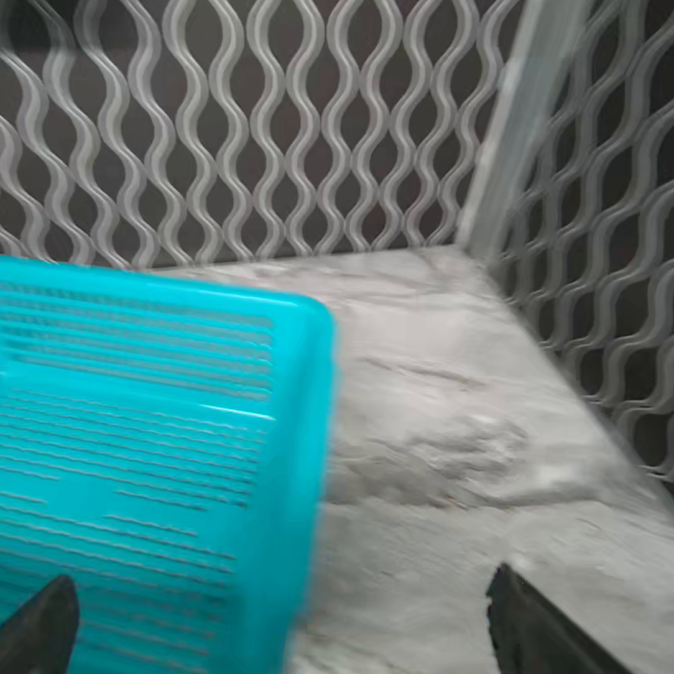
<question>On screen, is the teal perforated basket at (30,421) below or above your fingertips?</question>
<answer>above</answer>
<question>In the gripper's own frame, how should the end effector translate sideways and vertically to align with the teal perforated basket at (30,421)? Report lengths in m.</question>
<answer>left: 0.216 meters, down: 0.119 meters</answer>
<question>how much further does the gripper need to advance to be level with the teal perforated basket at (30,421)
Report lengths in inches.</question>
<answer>9.4 inches</answer>
